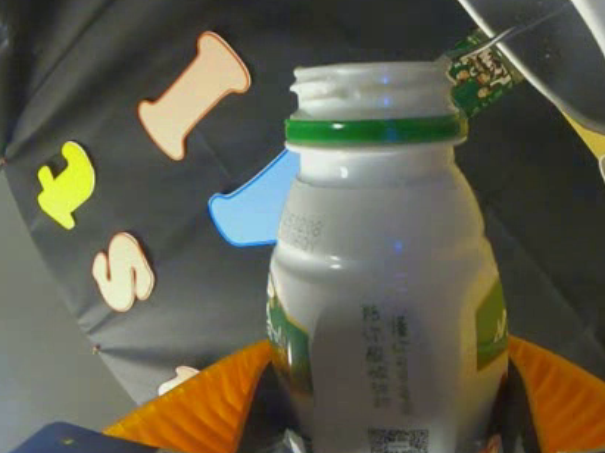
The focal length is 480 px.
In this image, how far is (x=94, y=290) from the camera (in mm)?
1097

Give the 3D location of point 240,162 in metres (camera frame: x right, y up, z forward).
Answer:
(-0.113, 0.127, 0.854)

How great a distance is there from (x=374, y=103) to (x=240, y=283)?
84.2cm

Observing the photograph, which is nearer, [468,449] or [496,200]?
[468,449]

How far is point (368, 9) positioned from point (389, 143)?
2.392 ft

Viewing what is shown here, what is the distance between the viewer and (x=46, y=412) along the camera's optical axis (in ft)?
4.22

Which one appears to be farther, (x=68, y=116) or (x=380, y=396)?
(x=68, y=116)

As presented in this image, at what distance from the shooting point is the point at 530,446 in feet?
0.26

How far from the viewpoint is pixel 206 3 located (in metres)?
0.81

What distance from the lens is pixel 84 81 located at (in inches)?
36.79

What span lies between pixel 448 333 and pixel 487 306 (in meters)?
0.01

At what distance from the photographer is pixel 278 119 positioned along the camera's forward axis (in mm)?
808

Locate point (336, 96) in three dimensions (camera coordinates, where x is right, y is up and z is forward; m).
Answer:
(0.006, 0.029, 0.091)

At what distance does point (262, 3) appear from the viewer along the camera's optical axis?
0.77 m

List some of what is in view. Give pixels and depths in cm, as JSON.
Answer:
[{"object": "white plastic bottle", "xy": [384, 264], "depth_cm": 9.1}]

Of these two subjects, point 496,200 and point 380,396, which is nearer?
point 380,396

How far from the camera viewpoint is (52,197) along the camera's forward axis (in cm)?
109.0

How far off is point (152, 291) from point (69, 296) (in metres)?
0.32
